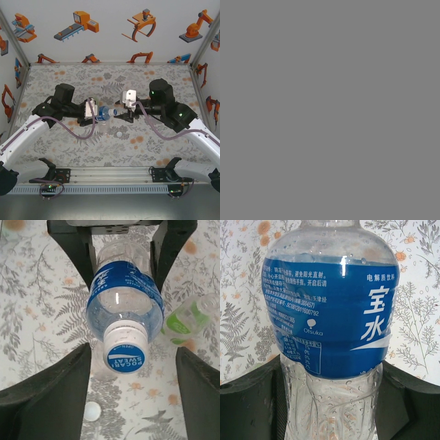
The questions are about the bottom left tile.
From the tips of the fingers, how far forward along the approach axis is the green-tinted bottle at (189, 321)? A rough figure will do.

The green-tinted bottle at (189, 321) is 19 centimeters ahead.

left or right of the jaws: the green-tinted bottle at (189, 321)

right

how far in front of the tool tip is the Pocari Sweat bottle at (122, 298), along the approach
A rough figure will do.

Looks like 5 centimeters.

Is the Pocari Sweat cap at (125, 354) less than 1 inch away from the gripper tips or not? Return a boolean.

true

